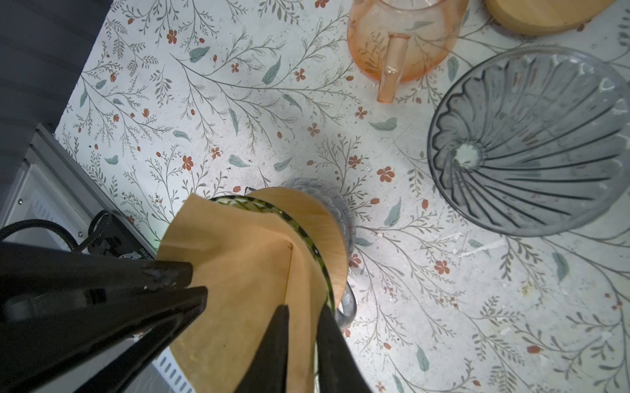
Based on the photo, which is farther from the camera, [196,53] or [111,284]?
[196,53]

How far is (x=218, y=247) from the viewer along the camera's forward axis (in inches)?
5.09

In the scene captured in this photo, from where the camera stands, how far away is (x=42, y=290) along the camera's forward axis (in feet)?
0.250

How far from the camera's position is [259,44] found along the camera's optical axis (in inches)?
10.67

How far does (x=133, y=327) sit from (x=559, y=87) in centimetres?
26.1

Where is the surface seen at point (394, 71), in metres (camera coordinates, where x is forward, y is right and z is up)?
(0.166, 0.068, 0.085)

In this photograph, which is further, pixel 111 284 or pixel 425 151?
pixel 425 151

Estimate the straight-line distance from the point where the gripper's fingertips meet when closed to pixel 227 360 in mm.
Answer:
54

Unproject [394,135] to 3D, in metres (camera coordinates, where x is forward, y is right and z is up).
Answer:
(0.235, 0.096, 0.056)

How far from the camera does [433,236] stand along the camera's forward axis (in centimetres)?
22.7

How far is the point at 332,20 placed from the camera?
0.248 m

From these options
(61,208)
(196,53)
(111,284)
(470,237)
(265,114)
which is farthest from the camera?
(61,208)

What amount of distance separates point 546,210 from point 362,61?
0.195 metres

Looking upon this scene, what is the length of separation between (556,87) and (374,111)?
131 mm

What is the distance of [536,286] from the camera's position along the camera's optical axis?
206 millimetres

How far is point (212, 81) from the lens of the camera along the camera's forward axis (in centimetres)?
28.9

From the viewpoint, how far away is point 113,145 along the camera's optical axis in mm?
336

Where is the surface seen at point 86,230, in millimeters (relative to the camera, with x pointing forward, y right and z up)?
(355, -350, -59)

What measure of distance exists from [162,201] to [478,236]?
387 millimetres

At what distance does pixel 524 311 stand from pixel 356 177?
19.7 centimetres

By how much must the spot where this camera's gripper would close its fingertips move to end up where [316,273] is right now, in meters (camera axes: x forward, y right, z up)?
(-0.003, 0.006, 0.019)

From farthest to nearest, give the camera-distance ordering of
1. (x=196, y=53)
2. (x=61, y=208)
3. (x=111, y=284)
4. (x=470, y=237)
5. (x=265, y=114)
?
(x=61, y=208) > (x=196, y=53) > (x=265, y=114) > (x=470, y=237) > (x=111, y=284)

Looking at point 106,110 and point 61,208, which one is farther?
point 61,208

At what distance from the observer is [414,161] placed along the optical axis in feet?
0.757

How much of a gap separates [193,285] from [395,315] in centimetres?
21.2

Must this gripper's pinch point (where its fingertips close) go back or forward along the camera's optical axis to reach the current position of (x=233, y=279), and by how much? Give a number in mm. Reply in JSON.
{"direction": "forward", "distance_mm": 42}

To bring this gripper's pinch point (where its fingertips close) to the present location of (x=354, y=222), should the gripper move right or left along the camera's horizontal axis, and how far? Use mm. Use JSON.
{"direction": "right", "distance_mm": 57}
